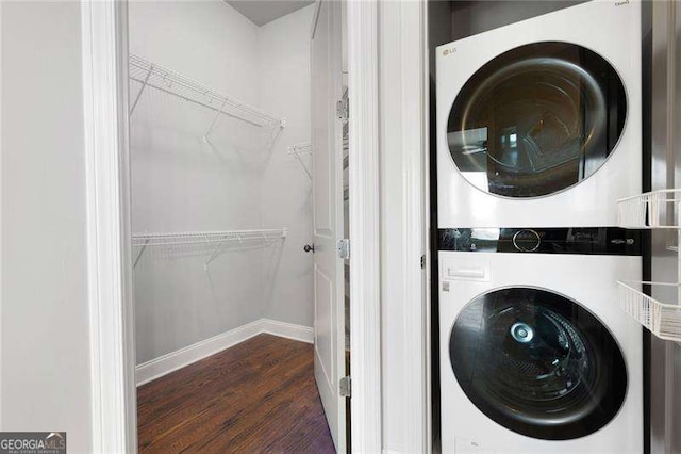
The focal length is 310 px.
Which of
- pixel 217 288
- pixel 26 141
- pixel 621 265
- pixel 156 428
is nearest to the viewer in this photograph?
pixel 26 141

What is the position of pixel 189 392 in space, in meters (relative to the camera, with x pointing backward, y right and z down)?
(-1.89, -0.93, 1.02)

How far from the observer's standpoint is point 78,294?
2.57 ft

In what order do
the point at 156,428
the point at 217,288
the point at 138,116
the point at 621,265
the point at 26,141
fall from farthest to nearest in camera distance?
1. the point at 217,288
2. the point at 138,116
3. the point at 156,428
4. the point at 621,265
5. the point at 26,141

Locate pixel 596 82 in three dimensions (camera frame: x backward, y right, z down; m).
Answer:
(-1.01, 0.85, -0.48)

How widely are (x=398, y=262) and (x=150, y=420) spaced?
1.60 meters

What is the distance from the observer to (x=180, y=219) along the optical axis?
87.3 inches

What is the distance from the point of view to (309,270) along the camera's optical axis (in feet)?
8.69

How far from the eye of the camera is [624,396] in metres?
0.97

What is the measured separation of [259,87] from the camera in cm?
282

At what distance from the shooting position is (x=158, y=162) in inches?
82.7

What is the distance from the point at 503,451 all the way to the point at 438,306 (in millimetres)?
547

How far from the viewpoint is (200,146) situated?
2352 millimetres

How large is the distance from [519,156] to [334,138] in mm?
736

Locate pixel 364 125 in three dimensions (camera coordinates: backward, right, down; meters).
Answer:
(-1.17, 0.09, -0.39)

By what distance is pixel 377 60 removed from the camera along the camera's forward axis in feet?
3.90

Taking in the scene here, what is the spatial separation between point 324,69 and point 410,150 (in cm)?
77

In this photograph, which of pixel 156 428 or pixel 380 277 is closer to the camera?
pixel 380 277

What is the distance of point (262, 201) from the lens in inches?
112

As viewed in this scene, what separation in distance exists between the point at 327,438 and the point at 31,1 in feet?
6.07

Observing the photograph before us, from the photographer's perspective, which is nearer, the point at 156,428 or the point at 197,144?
the point at 156,428

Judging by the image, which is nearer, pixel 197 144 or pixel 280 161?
pixel 197 144

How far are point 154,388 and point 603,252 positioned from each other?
2.45m
